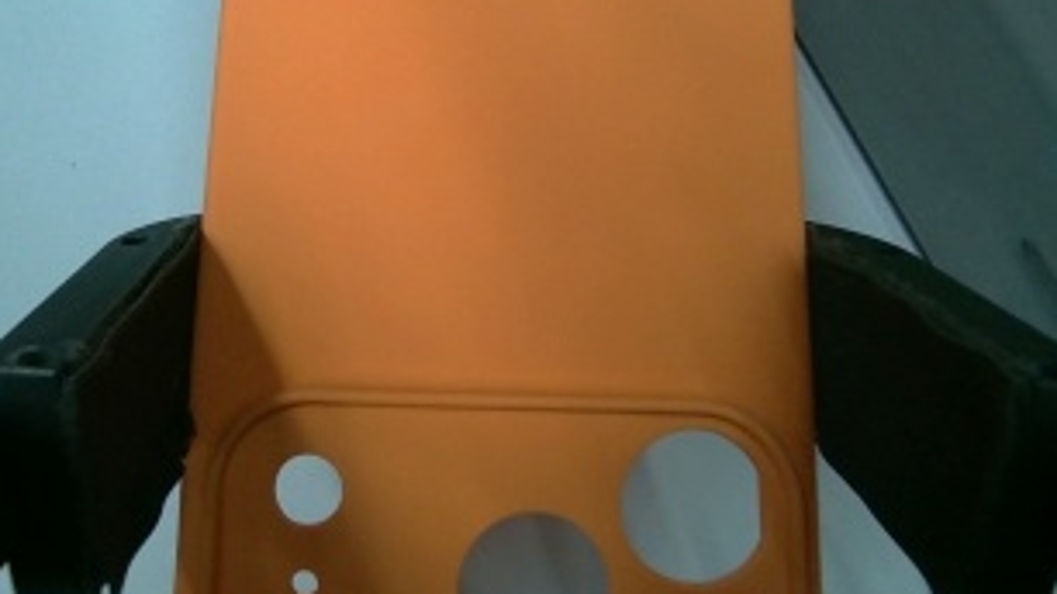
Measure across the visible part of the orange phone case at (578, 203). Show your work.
Real size ≈ 6.5 cm
Endpoints: (208, 203), (799, 203)
Size in the image = 799 − 208 = 591 px
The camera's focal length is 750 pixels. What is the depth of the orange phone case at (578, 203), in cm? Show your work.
Distance from the camera = focal length × real size ÷ size in the image = 750 × 6.5 ÷ 591 = 8.2 cm
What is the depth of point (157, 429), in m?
0.071
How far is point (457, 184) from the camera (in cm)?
8.2
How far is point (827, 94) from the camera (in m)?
0.154
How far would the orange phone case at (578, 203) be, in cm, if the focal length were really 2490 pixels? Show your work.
Distance from the camera = focal length × real size ÷ size in the image = 2490 × 6.5 ÷ 591 = 27.4 cm
